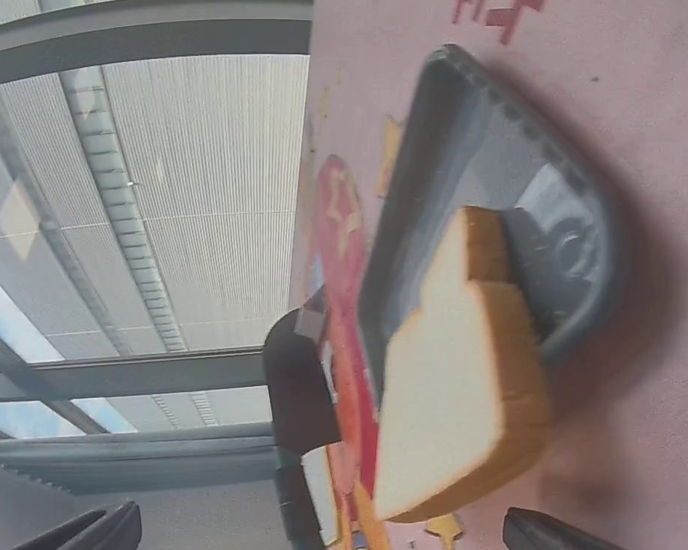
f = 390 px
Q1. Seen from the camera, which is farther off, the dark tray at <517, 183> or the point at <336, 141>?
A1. the point at <336, 141>

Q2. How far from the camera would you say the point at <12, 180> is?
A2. 79.0 centimeters

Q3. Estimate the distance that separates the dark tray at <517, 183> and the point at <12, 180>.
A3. 115.2 centimeters

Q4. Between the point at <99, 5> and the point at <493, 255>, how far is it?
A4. 86.1 centimeters

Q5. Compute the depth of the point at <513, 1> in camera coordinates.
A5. 9.9 centimeters

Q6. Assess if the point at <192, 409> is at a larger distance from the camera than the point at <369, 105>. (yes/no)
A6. yes

